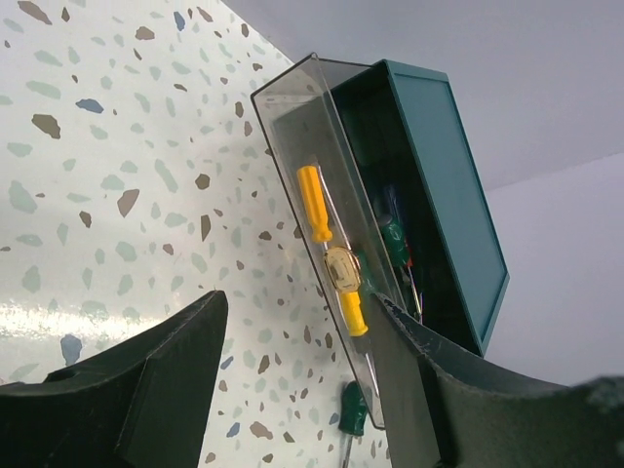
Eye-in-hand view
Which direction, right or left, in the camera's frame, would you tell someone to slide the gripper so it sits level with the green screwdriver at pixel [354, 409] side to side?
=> right
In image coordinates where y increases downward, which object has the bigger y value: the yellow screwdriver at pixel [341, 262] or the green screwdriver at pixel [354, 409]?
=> the green screwdriver
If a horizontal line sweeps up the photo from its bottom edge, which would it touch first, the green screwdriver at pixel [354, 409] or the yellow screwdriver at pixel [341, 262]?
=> the green screwdriver
